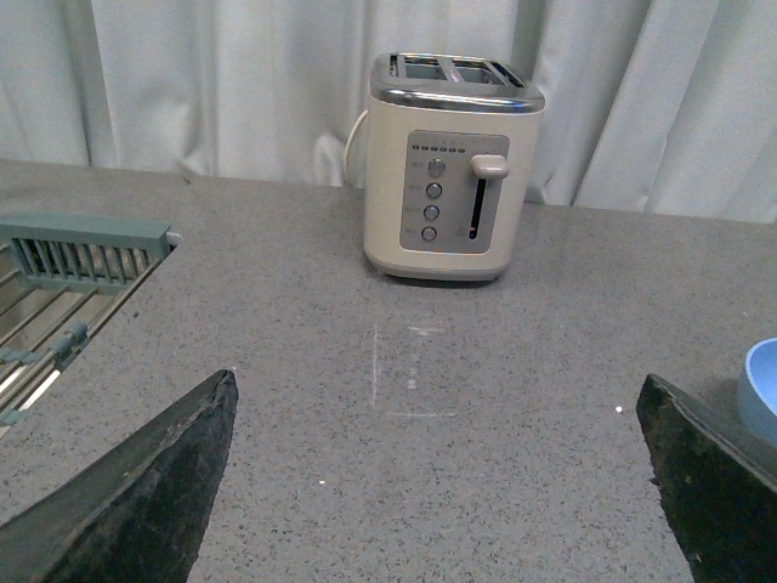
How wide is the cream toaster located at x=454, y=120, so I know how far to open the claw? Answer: 0.143 meters
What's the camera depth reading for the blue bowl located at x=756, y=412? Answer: 0.315 meters
